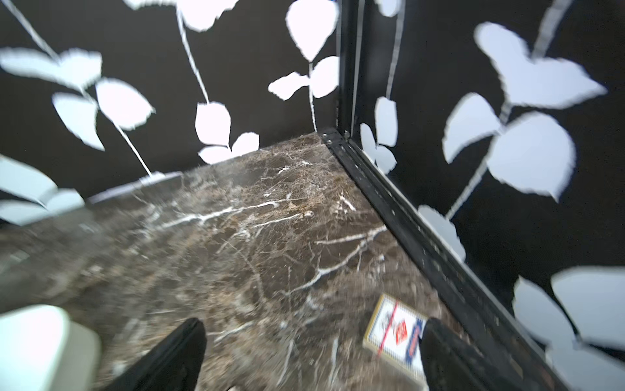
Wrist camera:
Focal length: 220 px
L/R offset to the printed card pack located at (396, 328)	right 96 millimetres
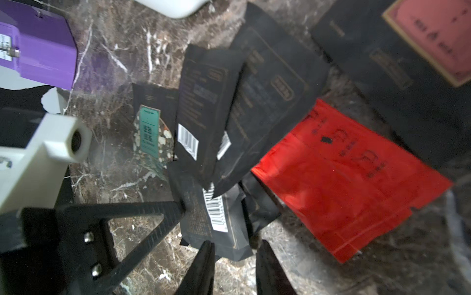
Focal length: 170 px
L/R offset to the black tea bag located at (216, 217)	left 13 millimetres
